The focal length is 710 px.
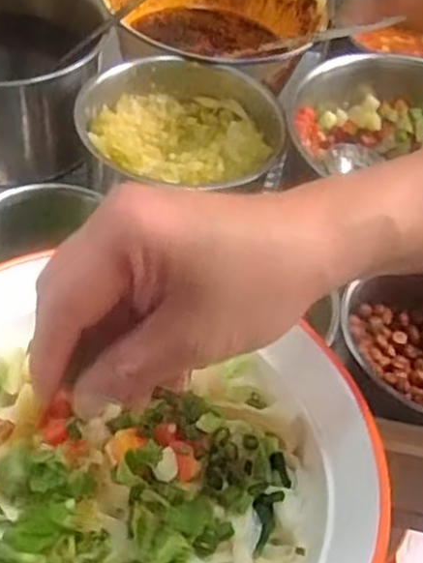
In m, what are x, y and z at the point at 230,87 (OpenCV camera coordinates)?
(0.015, -0.157, 0.563)

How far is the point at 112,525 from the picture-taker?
28.9 centimetres

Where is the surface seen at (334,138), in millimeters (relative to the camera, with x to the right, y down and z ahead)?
(98, -116, 573)

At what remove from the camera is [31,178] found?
1.911 ft

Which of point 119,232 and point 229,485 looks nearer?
point 119,232

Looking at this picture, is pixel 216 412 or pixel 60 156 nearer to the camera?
pixel 216 412

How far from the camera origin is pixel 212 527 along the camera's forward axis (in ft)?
0.986

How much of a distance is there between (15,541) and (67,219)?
9.63 inches

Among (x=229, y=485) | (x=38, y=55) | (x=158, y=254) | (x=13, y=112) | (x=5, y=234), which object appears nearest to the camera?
(x=158, y=254)

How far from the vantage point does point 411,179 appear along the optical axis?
282 mm

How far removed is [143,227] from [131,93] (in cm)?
35.9

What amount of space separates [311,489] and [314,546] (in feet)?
0.088

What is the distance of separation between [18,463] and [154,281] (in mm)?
107

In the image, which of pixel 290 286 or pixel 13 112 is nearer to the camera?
pixel 290 286

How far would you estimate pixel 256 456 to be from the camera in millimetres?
327

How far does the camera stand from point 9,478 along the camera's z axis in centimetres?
28.6

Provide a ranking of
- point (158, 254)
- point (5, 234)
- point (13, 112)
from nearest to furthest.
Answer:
point (158, 254) < point (5, 234) < point (13, 112)

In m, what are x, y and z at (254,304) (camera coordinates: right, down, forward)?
(0.014, 0.007, 0.239)

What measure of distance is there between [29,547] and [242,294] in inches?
5.25

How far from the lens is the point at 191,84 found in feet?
1.871

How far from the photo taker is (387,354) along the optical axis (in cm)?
47.5

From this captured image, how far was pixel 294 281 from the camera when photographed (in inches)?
9.64

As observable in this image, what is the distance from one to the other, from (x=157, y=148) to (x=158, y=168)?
0.214ft
